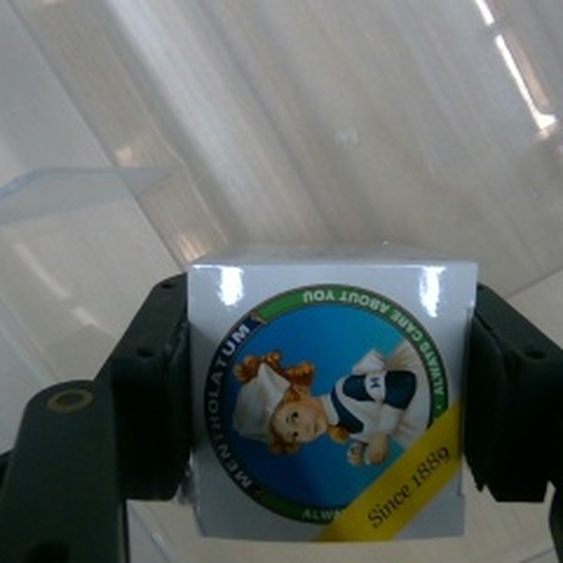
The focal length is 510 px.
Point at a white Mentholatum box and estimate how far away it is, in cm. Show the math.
Position in the image: (331, 324)
Edge pixels: (193, 392), (460, 392)
Size in pixels = 460 - 193 = 267 px
Real size: about 4.4 cm
Distance from the camera = focal length * real size / size in pixels = 510 * 4.4 / 267 = 8.4 cm
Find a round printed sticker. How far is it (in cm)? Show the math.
Position in the image: (327, 378)
Edge pixels: (231, 476), (400, 307)
Size in pixels = sqrt((400 - 231)^2 + (476 - 307)^2) = 239 px
Real size: about 3.9 cm
Distance from the camera = focal length * real size / size in pixels = 510 * 3.9 / 239 = 8.3 cm
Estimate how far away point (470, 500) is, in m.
0.19
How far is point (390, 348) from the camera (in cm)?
8.2
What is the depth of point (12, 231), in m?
0.17
